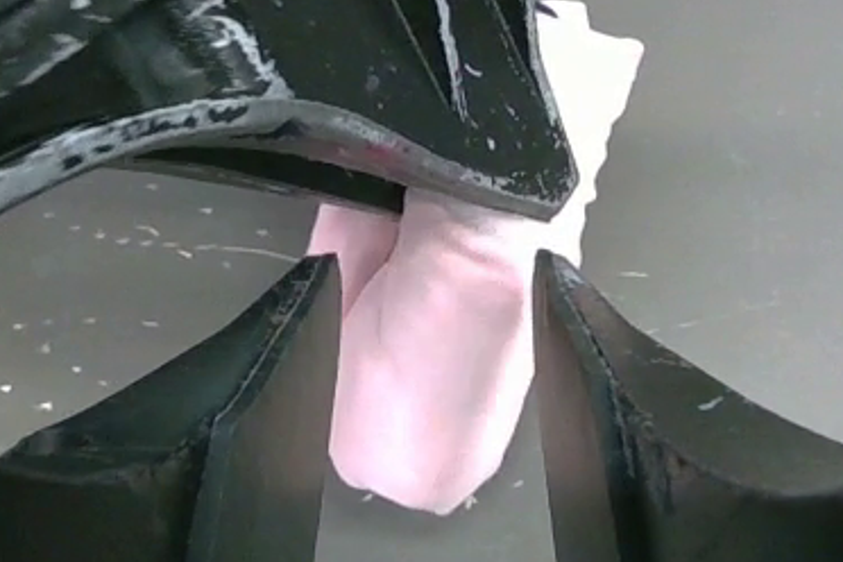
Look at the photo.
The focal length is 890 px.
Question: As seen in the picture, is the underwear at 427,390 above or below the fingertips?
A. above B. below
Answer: B

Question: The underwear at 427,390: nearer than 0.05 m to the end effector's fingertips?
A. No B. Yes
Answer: B

